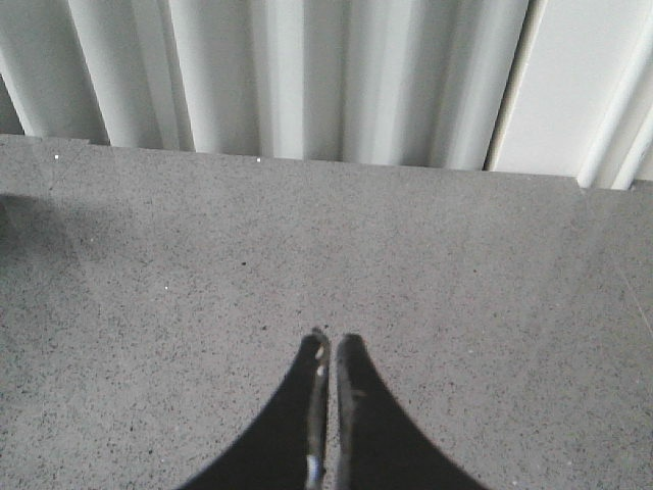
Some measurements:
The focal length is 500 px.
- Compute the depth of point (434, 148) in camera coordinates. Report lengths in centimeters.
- Close to 71.1 cm.
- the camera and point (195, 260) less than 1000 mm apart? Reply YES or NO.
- YES
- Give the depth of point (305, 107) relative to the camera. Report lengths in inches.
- 26.2 in.
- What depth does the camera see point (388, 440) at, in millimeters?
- 73 mm, roughly.
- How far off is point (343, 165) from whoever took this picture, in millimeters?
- Somewhere near 694 mm.
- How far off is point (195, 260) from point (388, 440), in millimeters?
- ~499 mm
